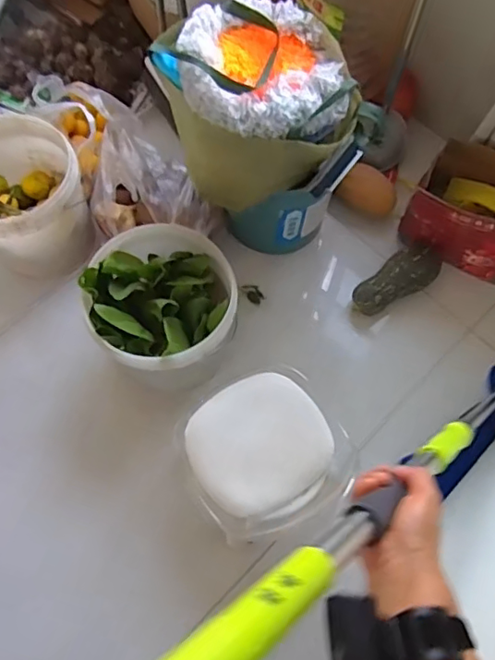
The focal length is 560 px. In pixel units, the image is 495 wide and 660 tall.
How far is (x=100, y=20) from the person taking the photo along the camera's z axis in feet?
5.195

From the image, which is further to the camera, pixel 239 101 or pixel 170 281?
pixel 170 281

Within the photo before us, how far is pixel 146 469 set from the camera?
4.061ft

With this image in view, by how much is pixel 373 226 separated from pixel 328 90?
470 mm

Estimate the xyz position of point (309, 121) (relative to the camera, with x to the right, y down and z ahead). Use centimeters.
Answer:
(10.2, -33.4, 91.7)

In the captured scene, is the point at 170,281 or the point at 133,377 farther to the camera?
the point at 133,377

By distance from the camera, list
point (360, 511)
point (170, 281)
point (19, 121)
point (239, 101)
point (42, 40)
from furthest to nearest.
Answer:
1. point (42, 40)
2. point (19, 121)
3. point (170, 281)
4. point (239, 101)
5. point (360, 511)

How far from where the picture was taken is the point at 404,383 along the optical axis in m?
1.236

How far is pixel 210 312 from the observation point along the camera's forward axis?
1.060 m

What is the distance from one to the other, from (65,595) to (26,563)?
0.353 ft

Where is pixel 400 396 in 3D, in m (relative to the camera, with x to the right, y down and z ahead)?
(0.341, 0.150, 1.230)

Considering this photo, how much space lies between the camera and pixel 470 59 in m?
1.293

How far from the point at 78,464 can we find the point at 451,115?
119.9 centimetres

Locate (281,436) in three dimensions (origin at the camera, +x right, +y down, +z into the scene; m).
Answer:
(0.061, 0.190, 0.985)

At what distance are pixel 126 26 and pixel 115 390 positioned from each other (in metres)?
0.997

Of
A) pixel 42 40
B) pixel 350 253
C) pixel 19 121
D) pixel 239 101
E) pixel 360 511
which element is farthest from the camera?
pixel 42 40

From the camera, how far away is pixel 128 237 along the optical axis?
3.572 feet

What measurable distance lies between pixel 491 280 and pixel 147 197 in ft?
2.615

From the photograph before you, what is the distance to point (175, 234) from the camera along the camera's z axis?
3.616 ft

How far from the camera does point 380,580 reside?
1.338 feet

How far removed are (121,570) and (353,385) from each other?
25.87 inches

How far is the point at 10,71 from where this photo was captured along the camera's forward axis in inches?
58.96

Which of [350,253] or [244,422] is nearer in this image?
[244,422]
